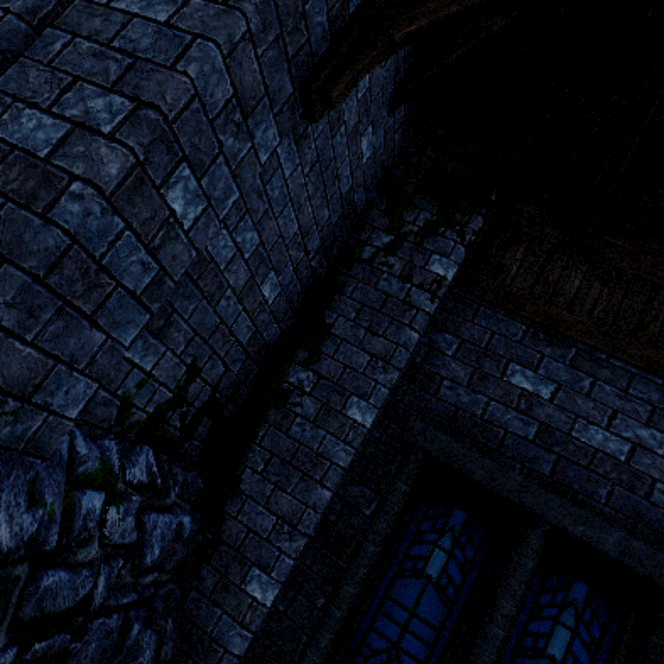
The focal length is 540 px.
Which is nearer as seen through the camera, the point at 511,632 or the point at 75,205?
the point at 75,205

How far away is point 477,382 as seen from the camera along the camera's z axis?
4.75 meters

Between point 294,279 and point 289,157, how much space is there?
126cm

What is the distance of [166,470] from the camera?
3874 mm

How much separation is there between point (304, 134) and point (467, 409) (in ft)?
8.61

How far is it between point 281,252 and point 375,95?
152 cm

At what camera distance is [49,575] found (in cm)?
239

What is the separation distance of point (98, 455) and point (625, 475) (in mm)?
3826

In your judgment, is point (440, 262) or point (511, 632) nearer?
point (511, 632)

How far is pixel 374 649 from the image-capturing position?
445cm

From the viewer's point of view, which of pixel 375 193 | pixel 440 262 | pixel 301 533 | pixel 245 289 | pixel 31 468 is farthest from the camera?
pixel 375 193

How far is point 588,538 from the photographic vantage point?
4.13 m

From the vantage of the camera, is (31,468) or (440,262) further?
(440,262)

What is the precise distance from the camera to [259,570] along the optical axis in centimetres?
413

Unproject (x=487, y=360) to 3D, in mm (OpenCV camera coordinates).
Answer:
(1337, 231, 4805)

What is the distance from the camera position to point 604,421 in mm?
4531

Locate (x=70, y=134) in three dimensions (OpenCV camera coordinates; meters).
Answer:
(-0.97, -0.73, 1.90)

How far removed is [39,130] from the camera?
192 centimetres

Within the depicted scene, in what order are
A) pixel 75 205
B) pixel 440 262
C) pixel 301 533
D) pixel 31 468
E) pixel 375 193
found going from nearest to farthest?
pixel 75 205, pixel 31 468, pixel 301 533, pixel 440 262, pixel 375 193

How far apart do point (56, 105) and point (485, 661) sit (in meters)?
4.24

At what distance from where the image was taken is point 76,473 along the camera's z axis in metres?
2.58

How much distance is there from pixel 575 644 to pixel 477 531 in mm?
986

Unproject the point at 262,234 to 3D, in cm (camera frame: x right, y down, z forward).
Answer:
(-48, -68, 367)
